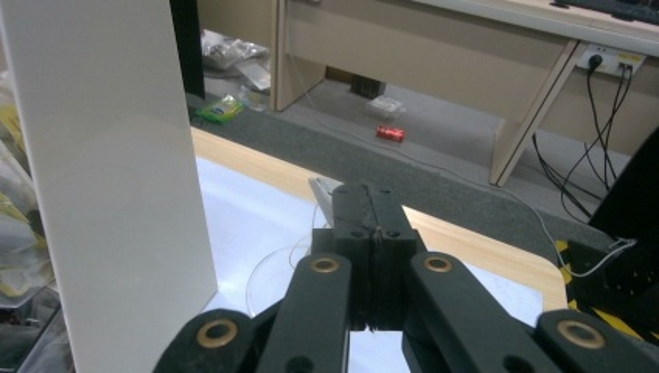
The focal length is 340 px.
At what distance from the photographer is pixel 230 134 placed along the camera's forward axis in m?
1.60

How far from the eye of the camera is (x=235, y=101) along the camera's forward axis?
180.0cm

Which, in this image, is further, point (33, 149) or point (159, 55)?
point (159, 55)

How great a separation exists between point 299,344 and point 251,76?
2.05 metres

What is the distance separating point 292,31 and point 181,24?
1.582ft

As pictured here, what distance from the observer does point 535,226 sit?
4.576ft

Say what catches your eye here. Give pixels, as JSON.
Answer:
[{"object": "thread", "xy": [314, 218]}, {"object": "tea bag tag", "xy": [325, 191]}]

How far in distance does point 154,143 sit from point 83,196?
4.2 cm

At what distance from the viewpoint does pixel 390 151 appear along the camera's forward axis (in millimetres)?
1673

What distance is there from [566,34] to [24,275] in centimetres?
146.7

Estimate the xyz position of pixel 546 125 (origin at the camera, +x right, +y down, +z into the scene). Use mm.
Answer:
(878, -247, 1356)

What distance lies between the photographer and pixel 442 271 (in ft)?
0.22

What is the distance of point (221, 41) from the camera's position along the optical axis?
2.19 metres

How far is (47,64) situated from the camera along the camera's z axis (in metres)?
0.11

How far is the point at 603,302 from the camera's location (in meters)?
1.12

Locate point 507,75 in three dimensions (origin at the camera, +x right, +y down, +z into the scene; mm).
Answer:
(685, -427, 1290)

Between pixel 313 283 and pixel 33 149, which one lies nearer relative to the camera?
pixel 313 283

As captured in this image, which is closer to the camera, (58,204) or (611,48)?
(58,204)
